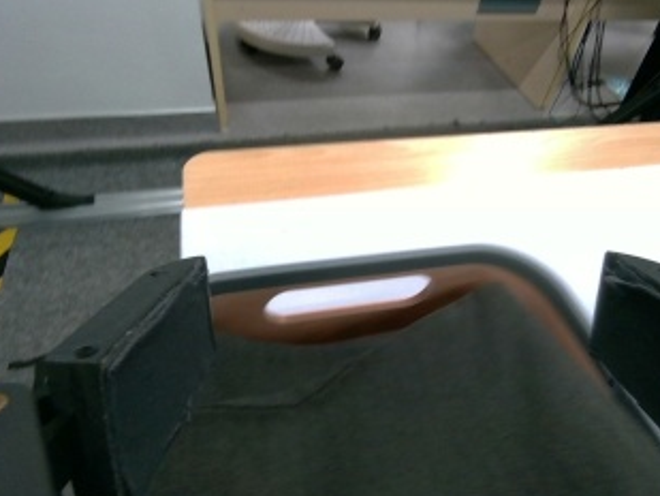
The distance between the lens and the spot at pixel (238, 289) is 0.21 meters.
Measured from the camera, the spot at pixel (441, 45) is 1.99 meters away.
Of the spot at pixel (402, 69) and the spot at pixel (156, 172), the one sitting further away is the spot at pixel (402, 69).
